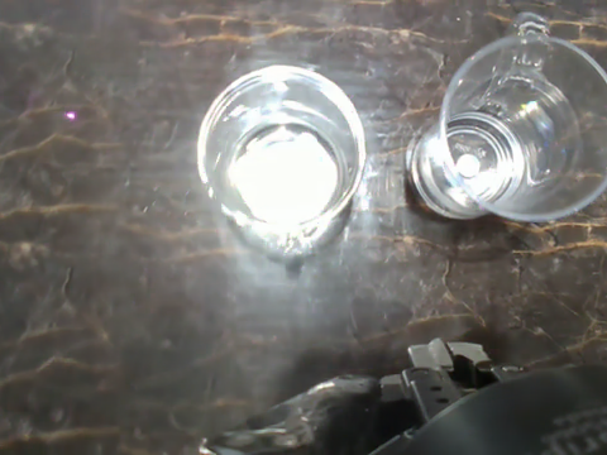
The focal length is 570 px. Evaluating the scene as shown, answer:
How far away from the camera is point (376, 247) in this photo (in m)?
0.398

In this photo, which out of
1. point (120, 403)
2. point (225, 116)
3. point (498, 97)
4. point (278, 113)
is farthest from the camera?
point (120, 403)

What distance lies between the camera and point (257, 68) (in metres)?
0.405

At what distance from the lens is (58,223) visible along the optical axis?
0.398 metres

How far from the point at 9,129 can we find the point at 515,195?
336 mm

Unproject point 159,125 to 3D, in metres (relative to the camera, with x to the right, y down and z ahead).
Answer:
(-0.098, -0.070, 0.402)

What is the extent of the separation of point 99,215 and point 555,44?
0.984 feet

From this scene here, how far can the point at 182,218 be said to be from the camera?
0.398 m

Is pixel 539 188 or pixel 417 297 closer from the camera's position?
pixel 539 188

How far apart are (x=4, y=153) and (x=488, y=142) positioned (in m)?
0.328

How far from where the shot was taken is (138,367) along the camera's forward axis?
0.392 m

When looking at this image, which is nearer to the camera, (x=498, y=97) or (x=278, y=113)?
(x=498, y=97)

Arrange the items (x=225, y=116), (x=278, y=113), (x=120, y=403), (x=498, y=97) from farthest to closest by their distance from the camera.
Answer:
1. (x=120, y=403)
2. (x=278, y=113)
3. (x=498, y=97)
4. (x=225, y=116)

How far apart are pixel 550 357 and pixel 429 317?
0.298 feet

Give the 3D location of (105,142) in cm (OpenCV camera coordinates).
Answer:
(-13.4, -5.8, 40.2)

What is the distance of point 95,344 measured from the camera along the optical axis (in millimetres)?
393

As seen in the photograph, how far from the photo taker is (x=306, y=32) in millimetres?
407

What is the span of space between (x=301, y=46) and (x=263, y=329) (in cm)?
20.0

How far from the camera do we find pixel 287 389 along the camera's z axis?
1.283ft

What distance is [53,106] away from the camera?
403 mm

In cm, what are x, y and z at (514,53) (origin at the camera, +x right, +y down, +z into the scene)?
(10.7, -8.9, 28.7)

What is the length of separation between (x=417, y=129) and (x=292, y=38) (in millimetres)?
109
